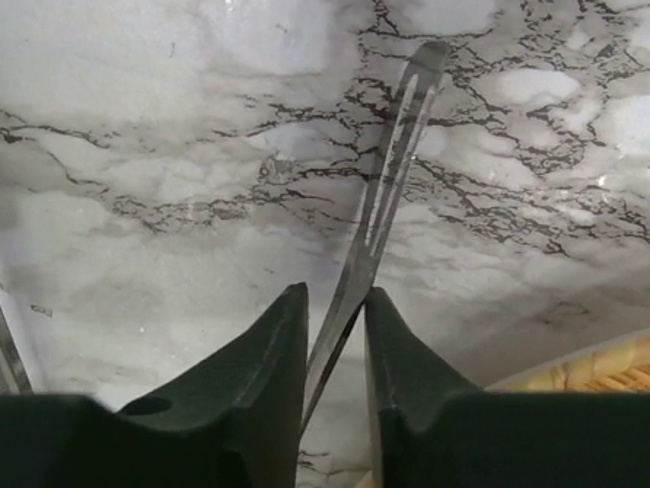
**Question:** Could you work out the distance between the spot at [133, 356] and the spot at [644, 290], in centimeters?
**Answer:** 15.6 centimeters

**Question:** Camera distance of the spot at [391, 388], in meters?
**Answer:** 0.083 meters

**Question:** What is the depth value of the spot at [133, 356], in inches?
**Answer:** 7.0 inches

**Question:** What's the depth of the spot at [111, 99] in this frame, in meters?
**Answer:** 0.146 meters

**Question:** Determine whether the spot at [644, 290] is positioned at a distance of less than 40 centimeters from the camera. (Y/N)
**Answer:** Y

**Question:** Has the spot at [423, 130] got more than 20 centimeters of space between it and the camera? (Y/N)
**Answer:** N

